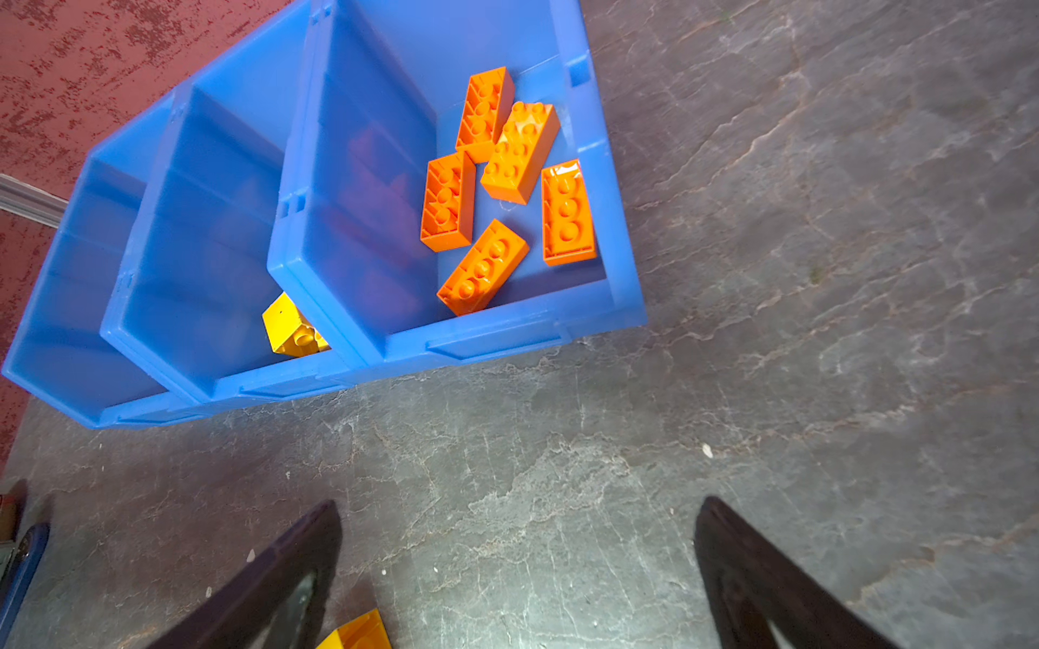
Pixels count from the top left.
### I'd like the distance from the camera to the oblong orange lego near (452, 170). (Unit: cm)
The range from the camera to the oblong orange lego near (452, 170) is 27.0 centimeters.

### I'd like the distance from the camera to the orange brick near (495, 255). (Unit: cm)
The range from the camera to the orange brick near (495, 255) is 24.6 centimeters.

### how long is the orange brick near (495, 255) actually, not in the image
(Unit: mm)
Measured end to end, the orange brick near (495, 255) is approximately 64 millimeters.

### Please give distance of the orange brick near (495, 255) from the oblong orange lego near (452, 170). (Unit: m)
A string stretched from the orange brick near (495, 255) to the oblong orange lego near (452, 170) would measure 0.075 meters.

